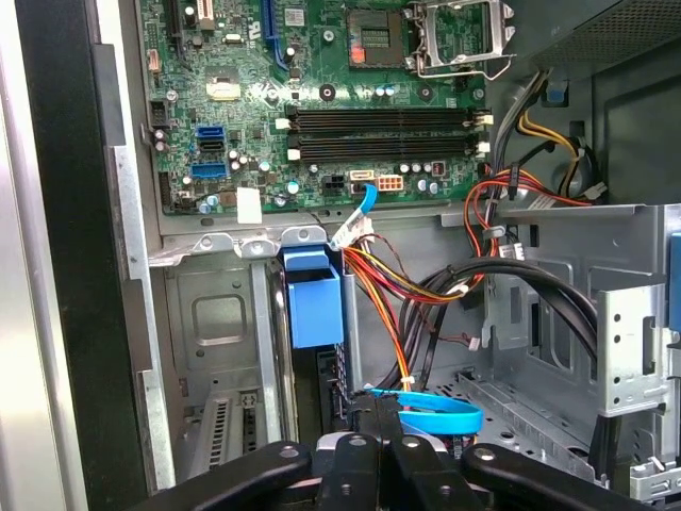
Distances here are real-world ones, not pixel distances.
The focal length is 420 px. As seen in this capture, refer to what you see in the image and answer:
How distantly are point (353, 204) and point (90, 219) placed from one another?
8.16 inches

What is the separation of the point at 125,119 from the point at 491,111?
0.26 meters

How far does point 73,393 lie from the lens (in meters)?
0.14

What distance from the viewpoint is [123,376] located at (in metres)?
0.14

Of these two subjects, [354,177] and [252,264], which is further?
[354,177]

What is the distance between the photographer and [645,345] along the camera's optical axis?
0.20m

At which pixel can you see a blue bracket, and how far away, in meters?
[315, 309], 0.169 meters

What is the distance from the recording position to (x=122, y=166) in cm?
14.0

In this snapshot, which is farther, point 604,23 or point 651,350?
point 604,23

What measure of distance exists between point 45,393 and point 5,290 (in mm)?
77

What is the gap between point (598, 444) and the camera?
8.77 inches

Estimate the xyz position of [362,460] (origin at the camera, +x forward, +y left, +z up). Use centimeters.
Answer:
(9.9, -0.5, -4.7)

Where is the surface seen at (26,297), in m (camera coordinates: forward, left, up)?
(0.285, 0.216, -0.025)

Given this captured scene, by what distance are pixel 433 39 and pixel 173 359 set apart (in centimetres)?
30.3

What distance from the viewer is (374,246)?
1.084 ft

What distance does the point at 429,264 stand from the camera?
344 millimetres

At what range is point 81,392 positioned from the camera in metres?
0.14

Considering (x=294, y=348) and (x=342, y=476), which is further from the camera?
(x=294, y=348)
